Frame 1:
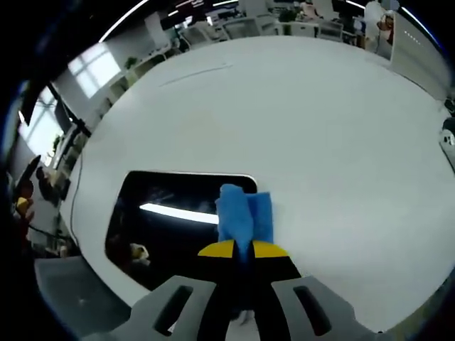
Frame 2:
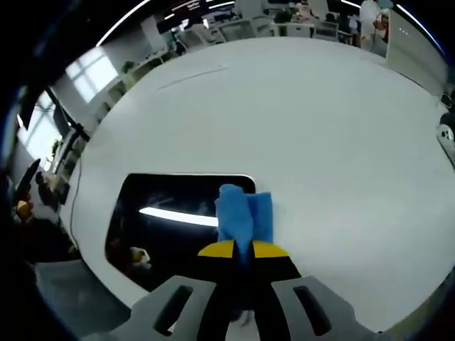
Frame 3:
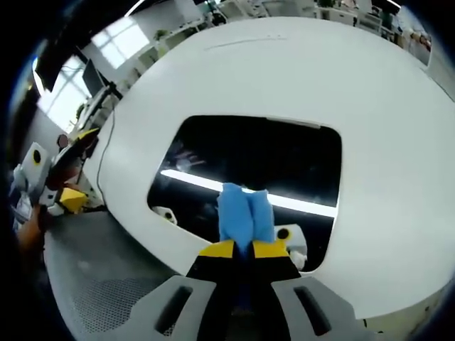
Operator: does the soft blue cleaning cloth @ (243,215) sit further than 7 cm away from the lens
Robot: yes
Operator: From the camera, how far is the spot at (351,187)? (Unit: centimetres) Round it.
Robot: about 12 cm
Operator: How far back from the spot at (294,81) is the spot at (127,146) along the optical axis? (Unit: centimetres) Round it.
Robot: about 8 cm
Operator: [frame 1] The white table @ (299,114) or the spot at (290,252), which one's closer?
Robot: the spot at (290,252)
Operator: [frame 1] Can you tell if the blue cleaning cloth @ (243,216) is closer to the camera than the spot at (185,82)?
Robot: yes
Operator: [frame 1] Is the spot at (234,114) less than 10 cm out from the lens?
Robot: no
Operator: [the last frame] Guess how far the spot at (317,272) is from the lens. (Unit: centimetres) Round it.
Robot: about 10 cm
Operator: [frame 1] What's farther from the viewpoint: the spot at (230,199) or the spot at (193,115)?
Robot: the spot at (193,115)
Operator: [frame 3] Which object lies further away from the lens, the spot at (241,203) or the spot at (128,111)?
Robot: the spot at (128,111)
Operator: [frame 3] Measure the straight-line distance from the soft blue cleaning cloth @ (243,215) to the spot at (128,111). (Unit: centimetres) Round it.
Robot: about 52 cm
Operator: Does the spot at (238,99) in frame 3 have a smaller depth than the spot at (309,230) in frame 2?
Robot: no
